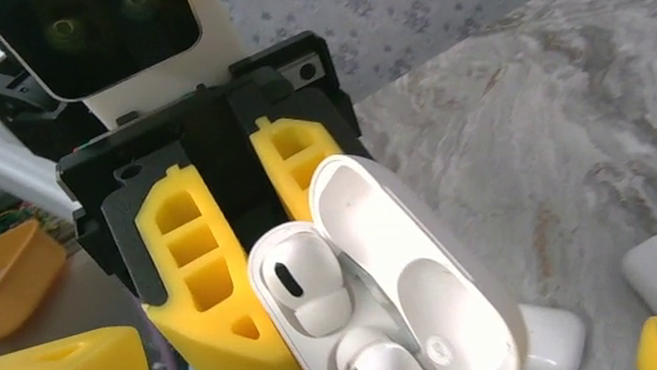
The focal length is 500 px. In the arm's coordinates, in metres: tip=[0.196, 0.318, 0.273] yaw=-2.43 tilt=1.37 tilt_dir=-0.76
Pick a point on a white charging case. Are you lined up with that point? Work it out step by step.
White charging case: at (416, 286)
Going straight down, the gripper lands at: (393, 347)
Offset right in the picture ≈ 0.006 m
Offset up in the picture ≈ 0.010 m
Picture right, in the arm's axes = (cos(yaw), sin(yaw)) = (cos(-2.43), sin(-2.43)) = (-0.757, -0.653)
Picture up, in the arm's axes = (-sin(yaw), cos(yaw)) = (0.653, -0.757)
Move = offset right × picture right + offset up × picture up = 0.006 × (-0.757, -0.653) + 0.010 × (0.653, -0.757) = (0.002, -0.011) m
Goal = tip + move = (0.196, 0.318) + (0.002, -0.011) = (0.198, 0.307) m
Length of the move = √(0.002² + (-0.011)²) = 0.011 m
Lined up (within 0.02 m)? 0.011 < 0.02, so yes
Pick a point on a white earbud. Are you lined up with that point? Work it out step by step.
White earbud: at (302, 273)
Going straight down, the gripper lands at: (393, 347)
Offset right in the picture ≈ -0.016 m
Offset up in the picture ≈ 0.015 m
Picture right, in the arm's axes = (cos(yaw), sin(yaw)) = (cos(-2.43), sin(-2.43)) = (-0.757, -0.653)
Picture up, in the arm's axes = (-sin(yaw), cos(yaw)) = (0.653, -0.757)
Move = offset right × picture right + offset up × picture up = -0.016 × (-0.757, -0.653) + 0.015 × (0.653, -0.757) = (0.022, -0.001) m
Goal = tip + move = (0.196, 0.318) + (0.022, -0.001) = (0.218, 0.317) m
Length of the move = √(0.022² + (-0.001)²) = 0.022 m
Lined up (within 0.02 m)? 0.022 ≥ 0.02, so no
